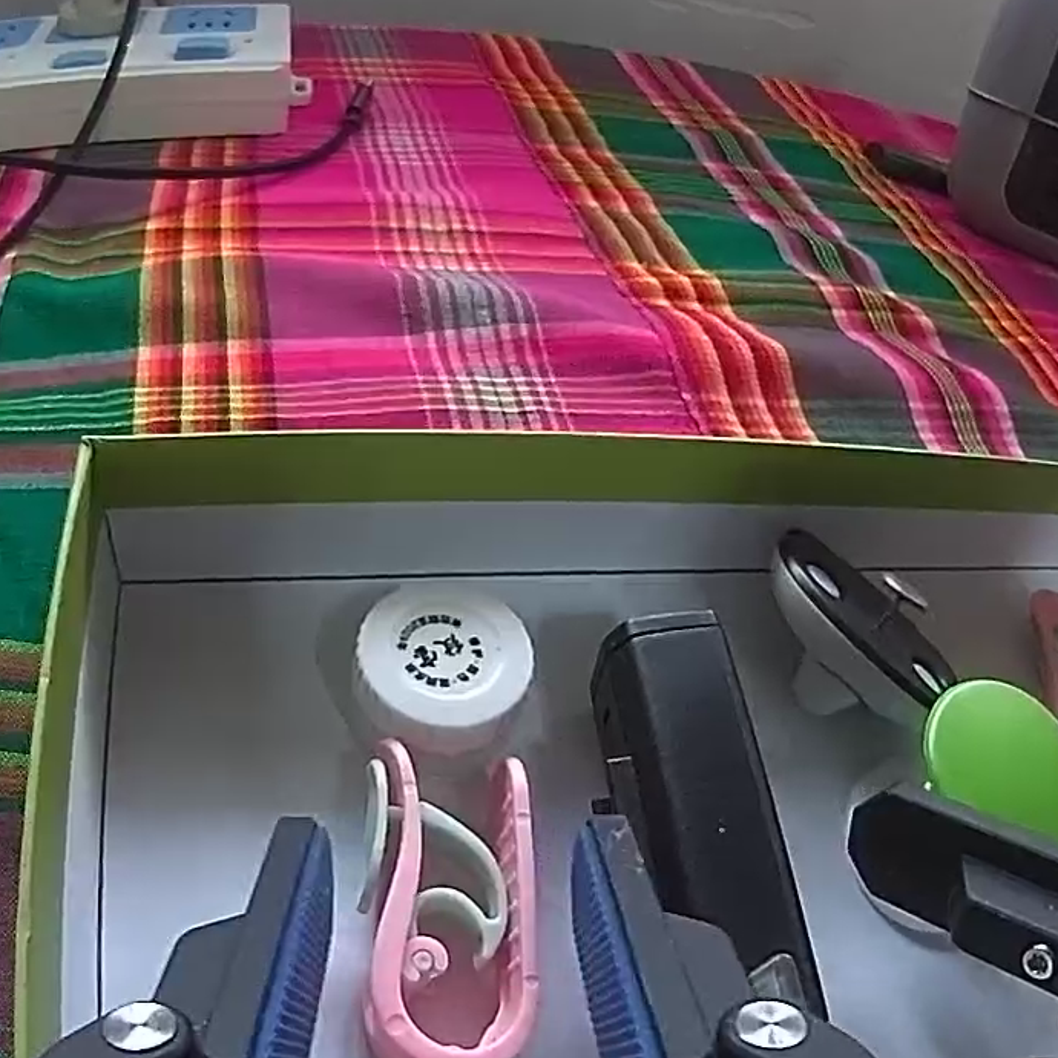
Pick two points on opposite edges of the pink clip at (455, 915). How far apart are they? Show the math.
Real size ≈ 2.1 cm
Edge pixels: (377, 915), (537, 917)
Size in pixels = √((537 - 377)² + (917 - 915)²) = 160 px
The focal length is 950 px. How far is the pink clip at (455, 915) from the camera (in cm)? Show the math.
Depth = focal length · real size / size in pixels = 950 · 2.1 / 160 = 12.5 cm
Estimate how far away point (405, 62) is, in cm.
33.4
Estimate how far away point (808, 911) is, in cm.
14.1
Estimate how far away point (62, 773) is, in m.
0.11
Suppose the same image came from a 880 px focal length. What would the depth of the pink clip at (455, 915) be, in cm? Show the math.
Depth = focal length · real size / size in pixels = 880 · 2.1 / 160 = 11.6 cm
